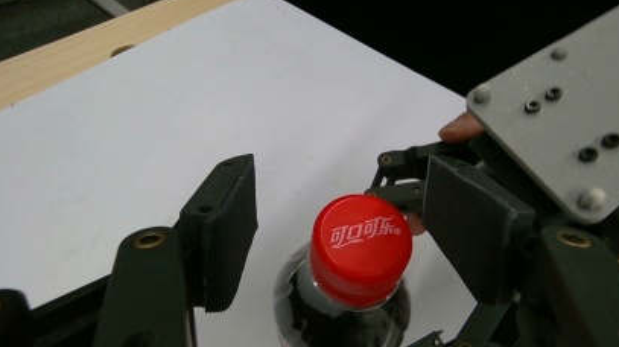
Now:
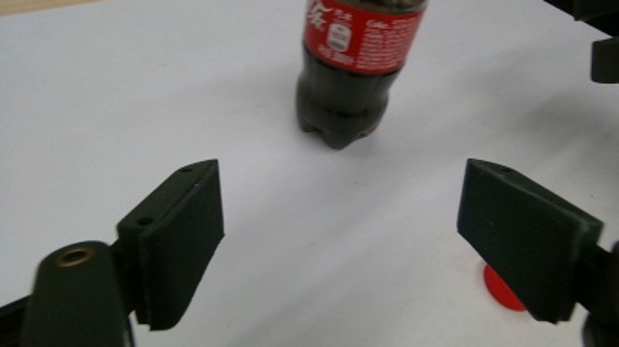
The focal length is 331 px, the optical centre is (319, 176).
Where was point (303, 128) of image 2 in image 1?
hidden
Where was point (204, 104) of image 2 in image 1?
[38, 252]
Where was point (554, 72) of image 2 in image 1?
[356, 117]
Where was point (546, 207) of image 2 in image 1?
on the gripper
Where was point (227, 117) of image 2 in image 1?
[64, 260]
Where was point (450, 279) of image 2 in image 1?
[267, 344]
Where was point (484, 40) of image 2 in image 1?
[298, 98]
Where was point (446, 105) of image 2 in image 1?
[264, 182]
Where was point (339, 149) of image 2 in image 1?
hidden
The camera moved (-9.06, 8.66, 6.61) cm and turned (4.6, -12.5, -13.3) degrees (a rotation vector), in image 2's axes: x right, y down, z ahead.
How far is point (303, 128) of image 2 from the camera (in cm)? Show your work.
Same point in image 1: hidden, so can't triangulate
Estimated depth ≈ 22.8 cm
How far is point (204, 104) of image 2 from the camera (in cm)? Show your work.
Same point in image 1: (38, 252)
Lens distortion: small
Corrected for the turn = (38, 252) rotated by (-4.6, 12.5, 13.3) degrees = (130, 216)
Shift in y = 216 - 104 = 112 px
Pixels from centre = 216 - 176 = 40 px
Depth = (focal length · move down - pixels from centre · move ahead) / shift = (331 · 8.66 - 40 · 6.61) / 112 = (2866.46 - 264.4) / 112 = 2602.06 / 112 = 23.2 cm
